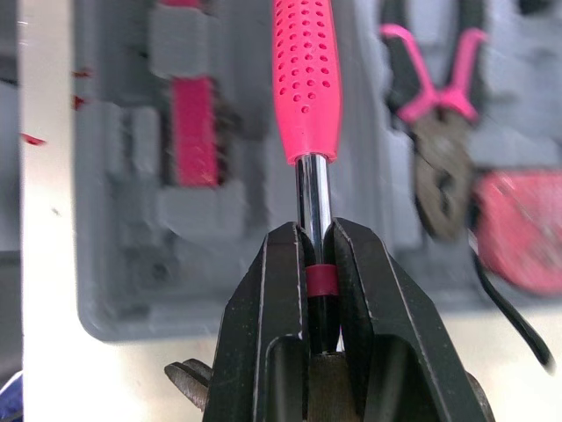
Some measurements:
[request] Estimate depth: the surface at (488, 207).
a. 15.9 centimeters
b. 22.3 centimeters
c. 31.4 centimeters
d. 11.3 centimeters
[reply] a.
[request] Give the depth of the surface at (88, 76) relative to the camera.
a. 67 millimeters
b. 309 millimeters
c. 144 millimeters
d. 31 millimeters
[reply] c.
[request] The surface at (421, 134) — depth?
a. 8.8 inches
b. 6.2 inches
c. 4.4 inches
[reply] b.
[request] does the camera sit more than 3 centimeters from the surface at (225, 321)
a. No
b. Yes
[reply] b.
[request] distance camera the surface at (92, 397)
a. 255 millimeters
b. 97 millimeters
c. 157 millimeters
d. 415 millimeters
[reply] c.
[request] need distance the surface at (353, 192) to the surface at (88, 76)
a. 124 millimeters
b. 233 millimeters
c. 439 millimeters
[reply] a.
